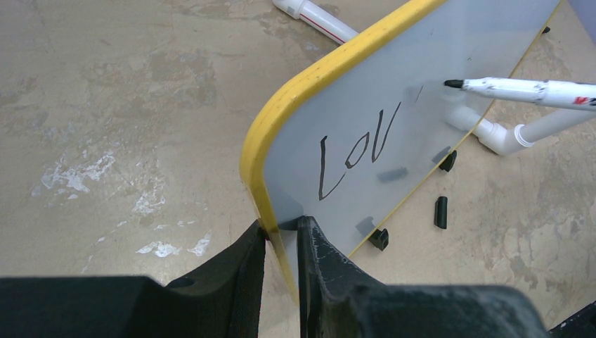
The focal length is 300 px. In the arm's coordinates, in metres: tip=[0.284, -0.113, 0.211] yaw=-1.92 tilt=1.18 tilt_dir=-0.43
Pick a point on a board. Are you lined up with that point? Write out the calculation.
Board: at (353, 135)
Going straight down, the gripper lands at: (286, 221)
Error right in the picture: about 0.021 m
Error up in the picture: about 0.031 m
Picture right, in the arm's axes = (cos(yaw), sin(yaw)) = (cos(-1.92), sin(-1.92)) = (-0.342, -0.940)
Picture up, in the arm's axes = (-sin(yaw), cos(yaw)) = (0.940, -0.342)
Move = error right * picture right + error up * picture up = 0.021 * (-0.342, -0.940) + 0.031 * (0.940, -0.342) = (0.022, -0.030) m
New position = tip + move = (0.284, -0.113) + (0.022, -0.030) = (0.306, -0.143) m
Distance to move = sqrt(0.022^2 + (-0.030)^2) = 0.037 m
Lined up (within 0.02 m)? 0.037 >= 0.02, so no
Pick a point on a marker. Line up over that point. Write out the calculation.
Marker: at (559, 94)
Going straight down, the gripper lands at: (286, 221)
Error right in the picture: about 0.091 m
Error up in the picture: about 0.039 m
Picture right, in the arm's axes = (cos(yaw), sin(yaw)) = (cos(-1.92), sin(-1.92)) = (-0.342, -0.940)
Picture up, in the arm's axes = (-sin(yaw), cos(yaw)) = (0.940, -0.342)
Move = error right * picture right + error up * picture up = 0.091 * (-0.342, -0.940) + 0.039 * (0.940, -0.342) = (0.006, -0.099) m
New position = tip + move = (0.284, -0.113) + (0.006, -0.099) = (0.290, -0.212) m
Distance to move = sqrt(0.006^2 + (-0.099)^2) = 0.099 m
Lined up before the move (within 0.02 m)? 0.099 >= 0.02, so no
